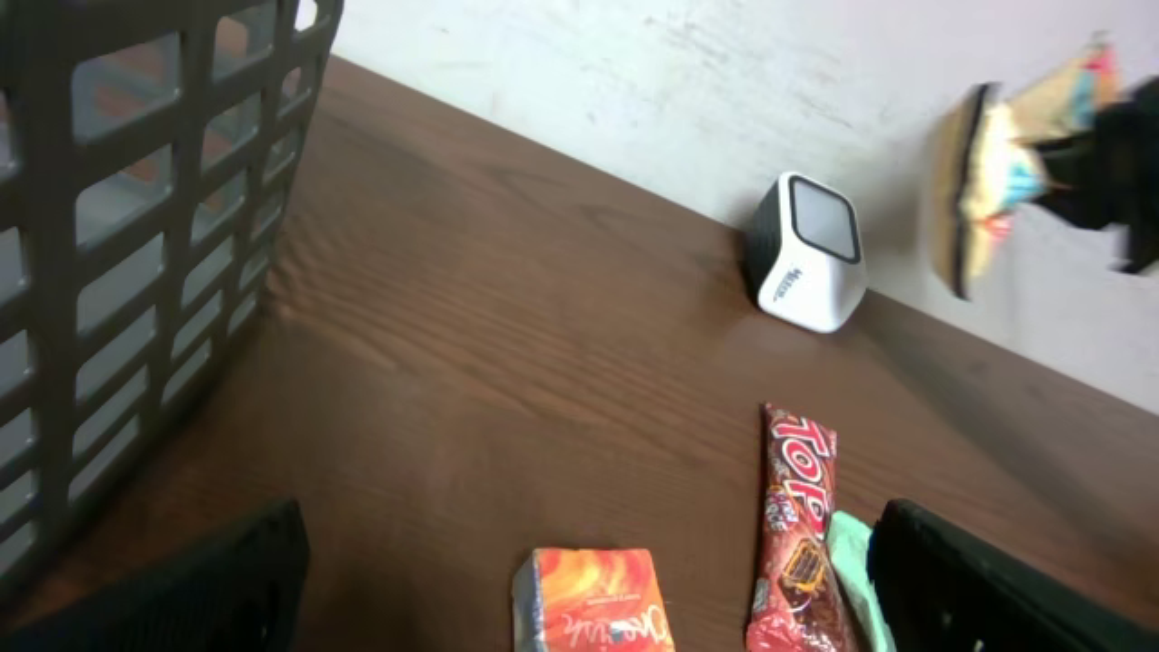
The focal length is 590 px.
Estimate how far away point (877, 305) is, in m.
0.619
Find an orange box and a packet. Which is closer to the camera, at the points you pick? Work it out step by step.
Orange box: pixel (594, 600), depth ≈ 21.9 cm
Packet: pixel (1000, 172), depth ≈ 34.9 cm
Depths: 21.9 < 34.9
Closer to the camera: orange box
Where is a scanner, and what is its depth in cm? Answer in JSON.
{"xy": [810, 254], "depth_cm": 47.2}
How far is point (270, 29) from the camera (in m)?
0.137
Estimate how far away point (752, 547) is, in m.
0.306
